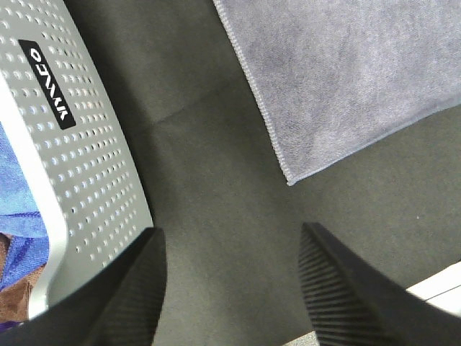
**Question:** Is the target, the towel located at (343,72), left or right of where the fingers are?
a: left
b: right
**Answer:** b

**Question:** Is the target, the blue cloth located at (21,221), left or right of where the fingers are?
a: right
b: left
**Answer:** b

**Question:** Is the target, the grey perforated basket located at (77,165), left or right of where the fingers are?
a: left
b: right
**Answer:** a

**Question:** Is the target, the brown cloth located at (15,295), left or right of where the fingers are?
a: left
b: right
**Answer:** a

